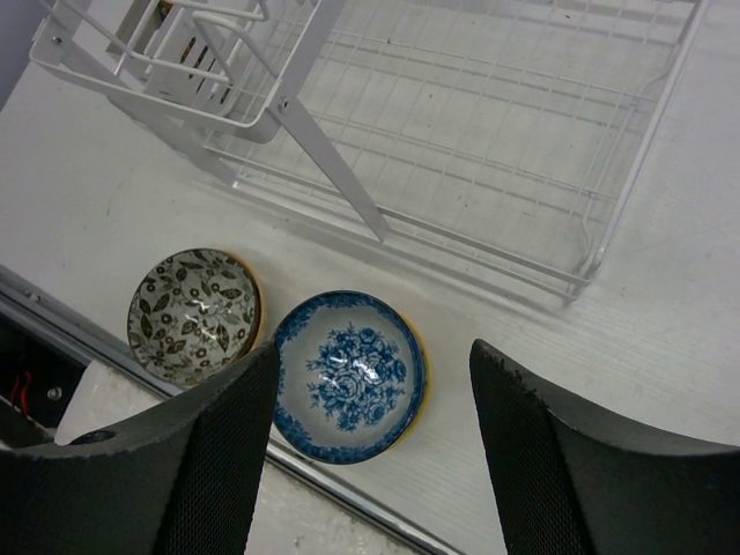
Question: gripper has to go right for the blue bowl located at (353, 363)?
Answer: No

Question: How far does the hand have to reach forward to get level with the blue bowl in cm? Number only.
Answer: 10.4

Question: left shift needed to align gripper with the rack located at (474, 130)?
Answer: No

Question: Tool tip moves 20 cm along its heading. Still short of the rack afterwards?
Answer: Yes

